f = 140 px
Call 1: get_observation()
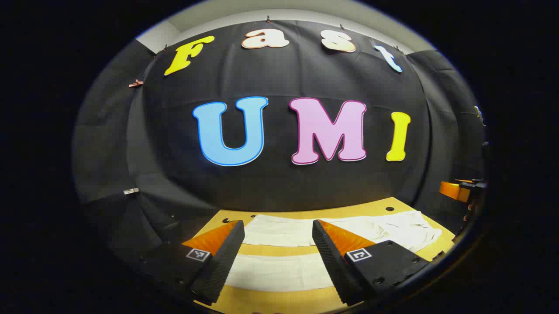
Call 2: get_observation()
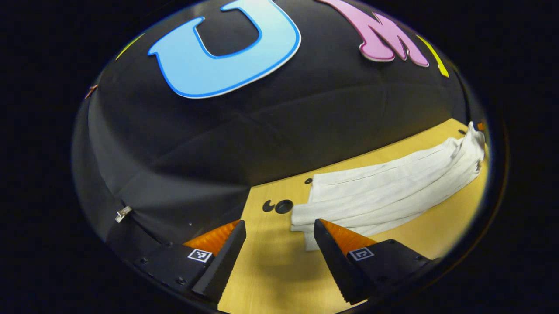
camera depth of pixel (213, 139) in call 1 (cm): 54
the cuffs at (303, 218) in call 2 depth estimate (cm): 29
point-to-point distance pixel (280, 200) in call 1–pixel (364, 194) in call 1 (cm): 46
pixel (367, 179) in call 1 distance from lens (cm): 60
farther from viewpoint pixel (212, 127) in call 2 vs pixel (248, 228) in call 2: pixel (248, 228) in call 2
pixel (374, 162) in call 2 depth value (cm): 37
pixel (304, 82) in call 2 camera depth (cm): 23
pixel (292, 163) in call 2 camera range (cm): 42
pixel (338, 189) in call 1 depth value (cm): 62
